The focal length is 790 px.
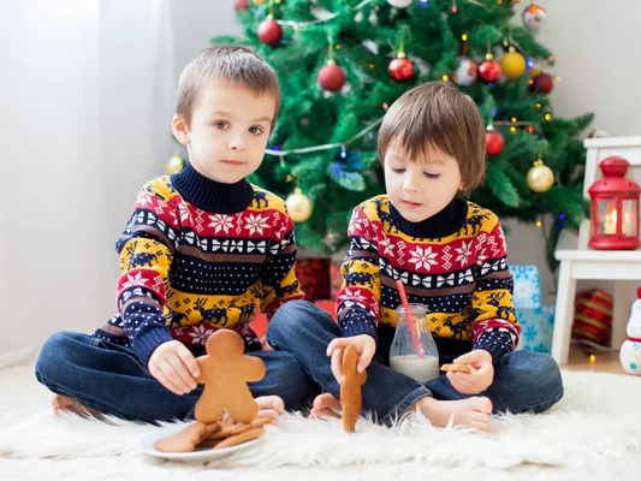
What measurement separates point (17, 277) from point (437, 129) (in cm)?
110

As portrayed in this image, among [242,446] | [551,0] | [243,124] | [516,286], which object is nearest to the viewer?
[242,446]

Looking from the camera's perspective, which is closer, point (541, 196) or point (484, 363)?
point (484, 363)

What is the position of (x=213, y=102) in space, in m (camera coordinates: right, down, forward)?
(-0.16, -0.20, 1.18)

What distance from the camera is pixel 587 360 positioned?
1.94 meters

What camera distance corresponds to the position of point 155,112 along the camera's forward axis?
219cm

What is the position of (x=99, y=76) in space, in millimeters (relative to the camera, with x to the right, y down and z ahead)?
(-551, -409, 1977)

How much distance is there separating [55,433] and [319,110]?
1264 millimetres

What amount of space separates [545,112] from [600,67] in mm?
293

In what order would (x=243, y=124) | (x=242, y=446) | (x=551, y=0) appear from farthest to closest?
(x=551, y=0), (x=243, y=124), (x=242, y=446)

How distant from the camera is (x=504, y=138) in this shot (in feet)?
6.45

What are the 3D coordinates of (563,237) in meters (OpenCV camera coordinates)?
(0.68, -0.01, 2.20)

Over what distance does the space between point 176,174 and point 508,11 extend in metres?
1.13

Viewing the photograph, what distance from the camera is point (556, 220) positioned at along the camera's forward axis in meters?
2.16

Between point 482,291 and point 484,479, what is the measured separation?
0.41 meters

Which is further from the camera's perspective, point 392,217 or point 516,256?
point 516,256

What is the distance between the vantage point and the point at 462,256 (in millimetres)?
1250

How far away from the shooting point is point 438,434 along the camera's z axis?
1015 mm

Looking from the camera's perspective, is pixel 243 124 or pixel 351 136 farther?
pixel 351 136

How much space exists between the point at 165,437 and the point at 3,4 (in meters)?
1.16

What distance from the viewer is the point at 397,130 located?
1191 millimetres

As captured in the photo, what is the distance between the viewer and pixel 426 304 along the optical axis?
4.13 ft

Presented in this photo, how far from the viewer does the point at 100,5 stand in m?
1.97
